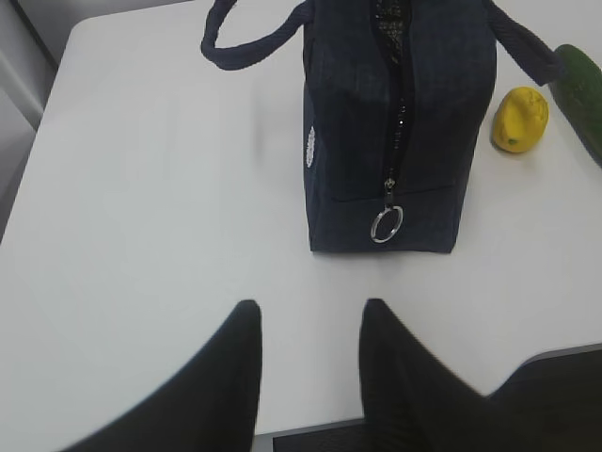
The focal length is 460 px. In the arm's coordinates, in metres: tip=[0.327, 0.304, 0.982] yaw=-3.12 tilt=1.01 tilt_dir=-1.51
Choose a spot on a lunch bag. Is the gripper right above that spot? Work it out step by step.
Lunch bag: at (400, 122)
Going straight down, the gripper lands: below the picture
Error right in the picture ≈ 0.051 m
Error up in the picture ≈ 0.169 m
Picture right, in the arm's axes = (cos(yaw), sin(yaw)) = (cos(-3.12), sin(-3.12)) = (-1.000, -0.022)
Picture up, in the arm's axes = (-sin(yaw), cos(yaw)) = (0.022, -1.000)
Move = error right × picture right + error up × picture up = 0.051 × (-1.000, -0.022) + 0.169 × (0.022, -1.000) = (-0.047, -0.170) m
New position = tip + move = (0.327, 0.304) + (-0.047, -0.170) = (0.280, 0.134) m
Length of the move = √((-0.047)² + (-0.170)²) = 0.176 m
Lined up (within 0.02 m)? 0.176 ≥ 0.02, so no
